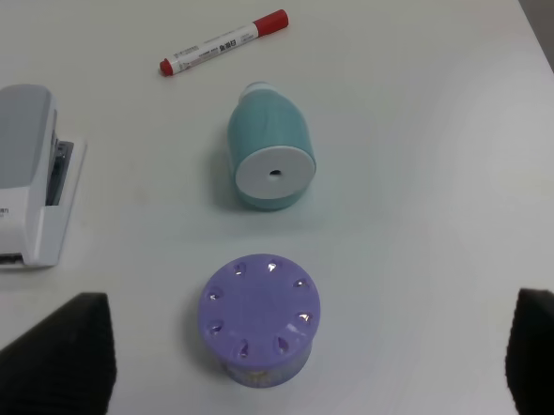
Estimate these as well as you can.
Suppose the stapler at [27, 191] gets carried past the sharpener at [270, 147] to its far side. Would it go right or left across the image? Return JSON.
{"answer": "right"}
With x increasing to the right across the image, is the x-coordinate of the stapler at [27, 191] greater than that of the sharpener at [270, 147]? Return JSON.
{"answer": "no"}
